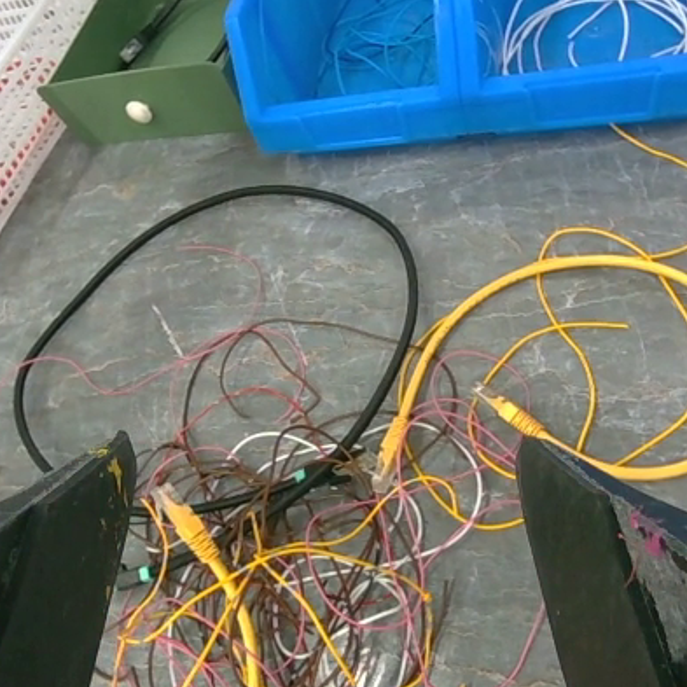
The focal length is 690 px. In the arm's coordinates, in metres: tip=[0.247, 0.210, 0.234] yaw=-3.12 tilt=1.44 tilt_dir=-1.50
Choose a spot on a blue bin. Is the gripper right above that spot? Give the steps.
Blue bin: pixel (308, 105)
Where the gripper would land: (485, 636)
Gap right in the picture ≈ -0.069 m
Gap up in the picture ≈ 0.338 m
Picture right, in the arm's axes = (cos(yaw), sin(yaw)) = (cos(-3.12), sin(-3.12)) = (-1.000, -0.022)
Picture up, in the arm's axes = (-sin(yaw), cos(yaw)) = (0.022, -1.000)
Move = gap right * picture right + gap up * picture up = -0.069 * (-1.000, -0.022) + 0.338 * (0.022, -1.000) = (0.076, -0.336) m
Goal = tip + move = (0.247, 0.210) + (0.076, -0.336) = (0.323, -0.126) m
Length of the move = sqrt(0.076^2 + (-0.336)^2) = 0.344 m
Lined up (within 0.02 m)? 0.344 >= 0.02, so no
